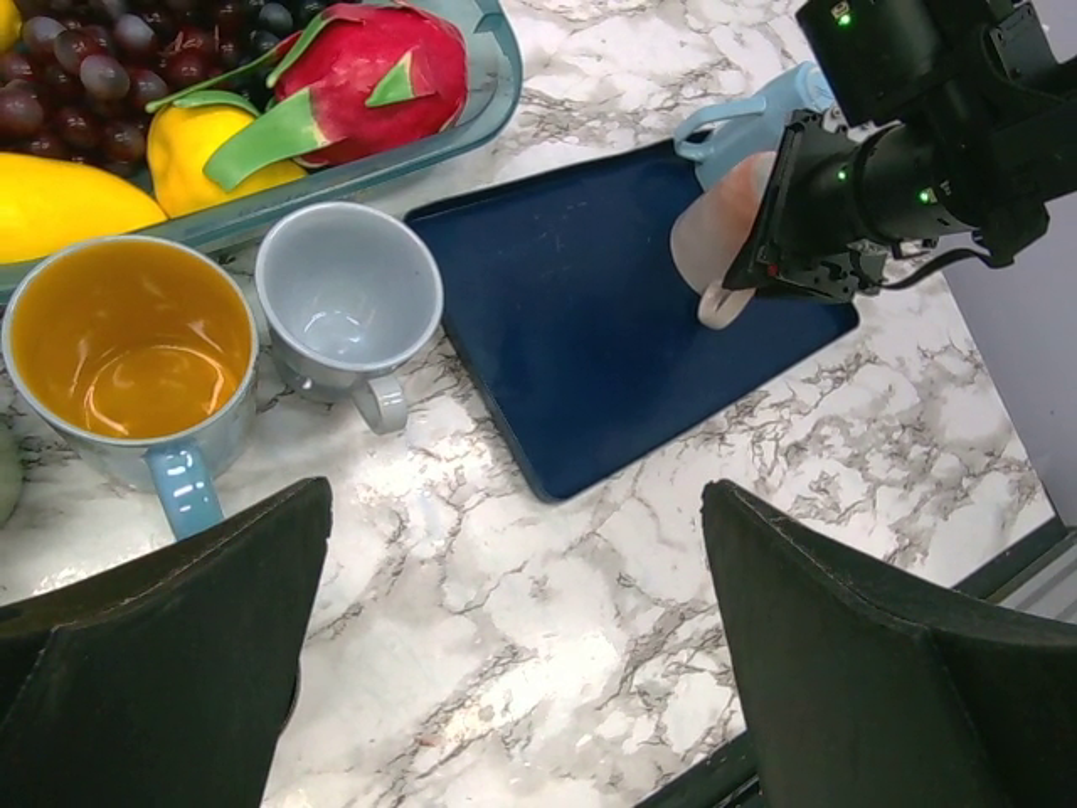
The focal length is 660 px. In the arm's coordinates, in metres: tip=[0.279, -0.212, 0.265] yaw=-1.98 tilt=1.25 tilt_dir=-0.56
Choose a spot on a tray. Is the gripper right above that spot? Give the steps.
Tray: pixel (593, 362)
Going straight down, the gripper lands at: (349, 584)
Offset right in the image ≈ 0.151 m
Offset up in the image ≈ 0.156 m
Image right, in the arm's axes = (cos(yaw), sin(yaw)) = (cos(-1.98), sin(-1.98)) = (-0.398, -0.917)
Image up, in the arm's axes = (-sin(yaw), cos(yaw)) = (0.917, -0.398)
Move = offset right × image right + offset up × image up = 0.151 × (-0.398, -0.917) + 0.156 × (0.917, -0.398) = (0.083, -0.201) m
Target = tip + move = (0.279, -0.212) + (0.083, -0.201) = (0.362, -0.413) m
Distance to move = √(0.083² + (-0.201)²) = 0.217 m
Lined up (within 0.02 m)? 0.217 ≥ 0.02, so no
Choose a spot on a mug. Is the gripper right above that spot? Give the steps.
Mug: pixel (345, 278)
Going straight down, the gripper lands at: (349, 584)
Offset right in the image ≈ -0.026 m
Offset up in the image ≈ 0.153 m
Image right, in the arm's axes = (cos(yaw), sin(yaw)) = (cos(-1.98), sin(-1.98)) = (-0.398, -0.917)
Image up, in the arm's axes = (-sin(yaw), cos(yaw)) = (0.917, -0.398)
Move = offset right × image right + offset up × image up = -0.026 × (-0.398, -0.917) + 0.153 × (0.917, -0.398) = (0.151, -0.037) m
Target = tip + move = (0.279, -0.212) + (0.151, -0.037) = (0.430, -0.249) m
Distance to move = √(0.151² + (-0.037)²) = 0.155 m
Lined up (within 0.02 m)? 0.155 ≥ 0.02, so no
